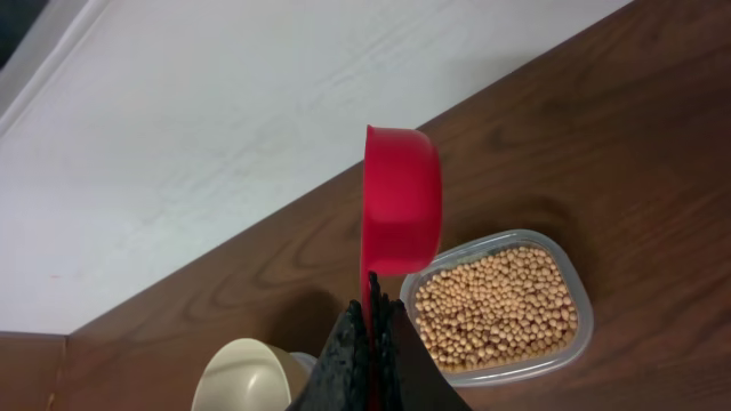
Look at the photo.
Distance of point (350, 54) from camera < 0.81 m? (Y/N)
Y
Depth of point (482, 105) from the viewer, in m? Reply in plain English.
Approximately 0.483 m.
From the camera, how far is point (571, 70), in m? Reply in plain English.
It's 0.431 m away.
How far into the scene is point (297, 262), counting from the camera, in m? Reply in plain English.
About 0.574 m.
I need to know which is nearer the camera, point (187, 356) or point (462, 314). Reply in plain English.
I'd say point (462, 314).
Checking: how far is point (687, 337) from my camera right now, in m? Reply in plain English.
0.298 m from the camera.
